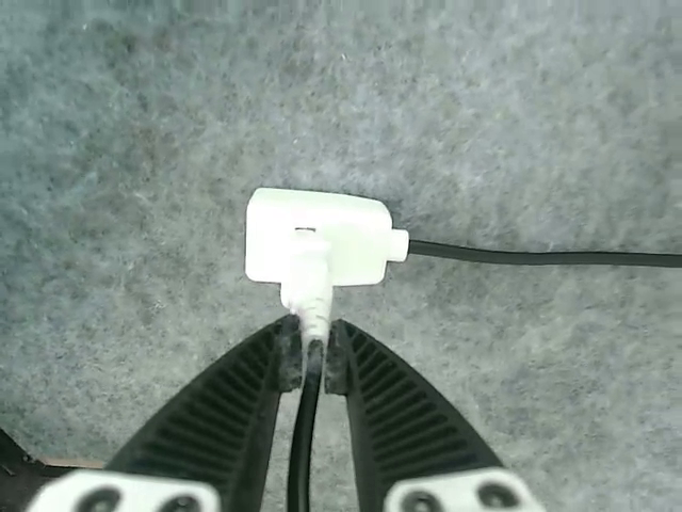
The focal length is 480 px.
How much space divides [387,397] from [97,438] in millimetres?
190

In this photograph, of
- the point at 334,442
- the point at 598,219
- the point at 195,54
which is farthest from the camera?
the point at 334,442

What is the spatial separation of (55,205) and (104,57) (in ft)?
0.190

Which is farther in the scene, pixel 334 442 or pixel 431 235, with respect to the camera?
pixel 334 442

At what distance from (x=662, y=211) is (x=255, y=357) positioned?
0.156 metres

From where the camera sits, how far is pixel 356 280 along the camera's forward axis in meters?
0.170

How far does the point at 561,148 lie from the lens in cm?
16.7

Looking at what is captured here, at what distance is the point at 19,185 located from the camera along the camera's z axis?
173 mm

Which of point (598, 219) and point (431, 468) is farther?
point (598, 219)

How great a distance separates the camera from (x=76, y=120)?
16.4 cm

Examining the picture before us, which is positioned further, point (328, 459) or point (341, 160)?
point (328, 459)

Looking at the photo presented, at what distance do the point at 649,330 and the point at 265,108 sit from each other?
17.6 centimetres

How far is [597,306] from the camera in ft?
0.637

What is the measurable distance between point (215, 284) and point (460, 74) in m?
0.119

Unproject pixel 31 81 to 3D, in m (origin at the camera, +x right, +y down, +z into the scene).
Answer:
(-0.106, -0.058, 0.159)

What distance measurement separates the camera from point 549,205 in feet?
0.577

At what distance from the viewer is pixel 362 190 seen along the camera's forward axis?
175mm

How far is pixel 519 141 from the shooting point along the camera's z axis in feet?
0.545

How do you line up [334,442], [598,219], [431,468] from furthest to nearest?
[334,442], [598,219], [431,468]

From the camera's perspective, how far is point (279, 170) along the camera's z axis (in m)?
0.172

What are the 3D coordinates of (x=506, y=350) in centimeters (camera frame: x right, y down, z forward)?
(6.5, 4.0, 20.3)

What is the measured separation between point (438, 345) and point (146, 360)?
0.411 feet

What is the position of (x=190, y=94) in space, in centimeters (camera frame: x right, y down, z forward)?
(-5.4, -5.4, 16.1)
